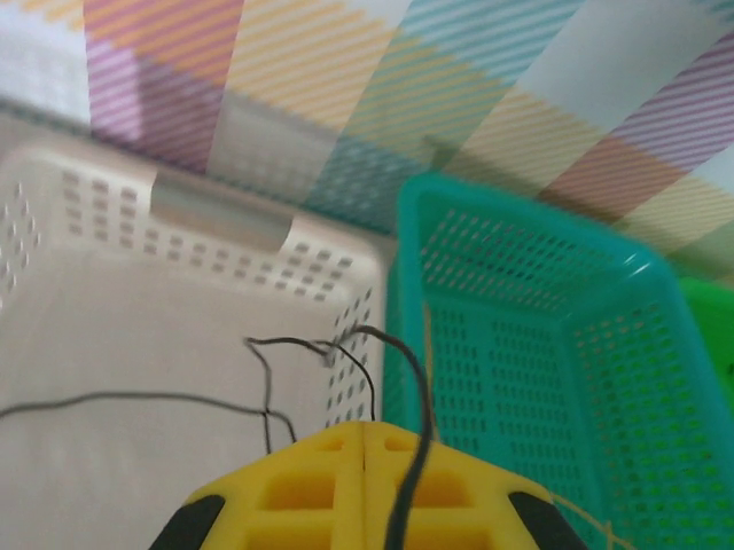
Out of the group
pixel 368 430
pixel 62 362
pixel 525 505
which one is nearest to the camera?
pixel 525 505

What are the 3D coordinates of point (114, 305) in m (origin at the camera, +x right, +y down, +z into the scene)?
(-0.155, 0.018, 0.281)

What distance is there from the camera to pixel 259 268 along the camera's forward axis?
30.2 cm

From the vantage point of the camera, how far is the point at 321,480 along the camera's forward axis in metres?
0.071

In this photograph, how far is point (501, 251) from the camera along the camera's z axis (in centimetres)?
36.9

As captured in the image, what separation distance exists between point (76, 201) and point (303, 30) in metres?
0.167

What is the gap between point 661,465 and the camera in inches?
13.24

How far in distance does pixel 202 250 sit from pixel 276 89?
0.398ft

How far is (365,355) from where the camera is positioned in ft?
0.875

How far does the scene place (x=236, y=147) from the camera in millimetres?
352

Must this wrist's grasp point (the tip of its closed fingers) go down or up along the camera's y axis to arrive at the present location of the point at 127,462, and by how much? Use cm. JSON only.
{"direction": "down", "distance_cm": 6.8}

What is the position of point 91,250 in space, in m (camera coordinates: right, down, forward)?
(-0.173, -0.017, 0.287)

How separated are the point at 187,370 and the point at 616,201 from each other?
366 mm

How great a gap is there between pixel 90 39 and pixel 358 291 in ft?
0.769

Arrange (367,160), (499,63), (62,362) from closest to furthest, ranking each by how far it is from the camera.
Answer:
(62,362) → (499,63) → (367,160)

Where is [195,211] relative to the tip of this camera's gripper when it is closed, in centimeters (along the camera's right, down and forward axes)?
(-9.6, -7.3, 16.6)

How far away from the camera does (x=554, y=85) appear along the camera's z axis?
11.61 inches

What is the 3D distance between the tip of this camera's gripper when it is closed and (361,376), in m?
0.171

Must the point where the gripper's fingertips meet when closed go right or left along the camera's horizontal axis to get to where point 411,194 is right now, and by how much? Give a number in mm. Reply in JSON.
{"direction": "right", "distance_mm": 33}

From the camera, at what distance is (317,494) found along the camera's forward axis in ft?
0.236

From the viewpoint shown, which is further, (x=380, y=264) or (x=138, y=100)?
(x=138, y=100)

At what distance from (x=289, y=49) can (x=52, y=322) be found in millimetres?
219

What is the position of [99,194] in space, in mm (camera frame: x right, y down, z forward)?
(-145, -46, 248)

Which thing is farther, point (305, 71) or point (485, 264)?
point (485, 264)

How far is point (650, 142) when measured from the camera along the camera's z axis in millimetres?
330

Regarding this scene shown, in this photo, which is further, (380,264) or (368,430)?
(380,264)

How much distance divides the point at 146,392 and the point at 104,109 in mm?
209
